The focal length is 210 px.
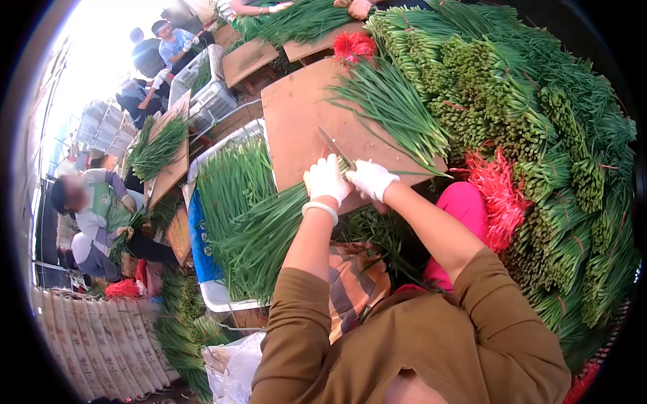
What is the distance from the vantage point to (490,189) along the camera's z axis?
33.8 cm

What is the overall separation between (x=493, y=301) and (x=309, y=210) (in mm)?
351

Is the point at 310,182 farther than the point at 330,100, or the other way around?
the point at 330,100

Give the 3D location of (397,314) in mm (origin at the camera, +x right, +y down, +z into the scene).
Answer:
(107, 165, 259)

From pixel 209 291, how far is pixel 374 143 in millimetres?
782

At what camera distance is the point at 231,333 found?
855 mm

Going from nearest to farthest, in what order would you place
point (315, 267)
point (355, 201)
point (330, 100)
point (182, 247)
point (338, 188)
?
point (315, 267) → point (338, 188) → point (355, 201) → point (330, 100) → point (182, 247)

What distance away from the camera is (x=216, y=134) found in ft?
4.412

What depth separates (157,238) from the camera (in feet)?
3.688

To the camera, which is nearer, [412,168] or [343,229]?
[412,168]

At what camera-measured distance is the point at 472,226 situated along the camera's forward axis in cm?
36.0

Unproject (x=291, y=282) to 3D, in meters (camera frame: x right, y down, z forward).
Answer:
(-0.048, 0.121, 0.296)

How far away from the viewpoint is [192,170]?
0.818m

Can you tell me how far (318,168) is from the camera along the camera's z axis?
48.6 cm

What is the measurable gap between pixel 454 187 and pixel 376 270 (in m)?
0.304

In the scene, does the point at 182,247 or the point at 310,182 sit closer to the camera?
the point at 310,182

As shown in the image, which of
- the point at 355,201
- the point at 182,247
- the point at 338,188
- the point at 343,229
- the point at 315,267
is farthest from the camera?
the point at 182,247

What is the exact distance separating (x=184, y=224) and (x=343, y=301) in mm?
889

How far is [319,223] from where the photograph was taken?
37.9 cm

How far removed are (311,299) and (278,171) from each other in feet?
1.407

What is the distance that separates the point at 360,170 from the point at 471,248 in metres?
0.263

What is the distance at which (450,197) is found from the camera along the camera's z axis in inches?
16.03

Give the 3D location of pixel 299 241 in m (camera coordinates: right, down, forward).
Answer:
(-0.042, 0.069, 0.356)
